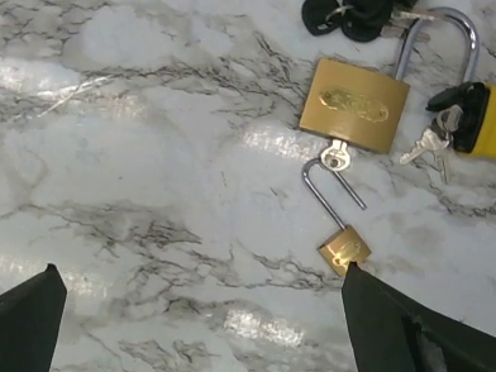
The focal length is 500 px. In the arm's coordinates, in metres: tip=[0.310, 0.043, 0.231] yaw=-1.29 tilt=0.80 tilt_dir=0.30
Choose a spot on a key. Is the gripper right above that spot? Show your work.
Key: pixel (322, 14)
Spot straight below the gripper: (219, 221)
Error right in the image ≈ 0.074 m
Error up in the image ≈ 0.145 m
Image right, in the arm's axes = (cos(yaw), sin(yaw)) = (cos(-1.29), sin(-1.29)) = (0.277, -0.961)
Image up, in the arm's axes = (-sin(yaw), cos(yaw)) = (0.961, 0.277)
Move = error right · image right + error up · image up = 0.074 · (0.277, -0.961) + 0.145 · (0.961, 0.277) = (0.160, -0.031) m
Goal = tip + move = (0.310, 0.043) + (0.160, -0.031) = (0.470, 0.012) m
Distance to move = √(0.160² + (-0.031)²) = 0.163 m
Lined up (within 0.02 m)? 0.163 ≥ 0.02, so no
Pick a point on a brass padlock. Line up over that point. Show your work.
Brass padlock: pixel (343, 249)
Spot straight below the gripper: (219, 221)
Error right in the image ≈ 0.090 m
Error up in the image ≈ -0.021 m
Image right, in the arm's axes = (cos(yaw), sin(yaw)) = (cos(-1.29), sin(-1.29)) = (0.277, -0.961)
Image up, in the arm's axes = (-sin(yaw), cos(yaw)) = (0.961, 0.277)
Move = error right · image right + error up · image up = 0.090 · (0.277, -0.961) + (-0.021) · (0.961, 0.277) = (0.005, -0.092) m
Goal = tip + move = (0.310, 0.043) + (0.005, -0.092) = (0.315, -0.049) m
Distance to move = √(0.005² + (-0.092)²) = 0.092 m
Lined up to begin with (within 0.02 m)? 0.092 ≥ 0.02, so no
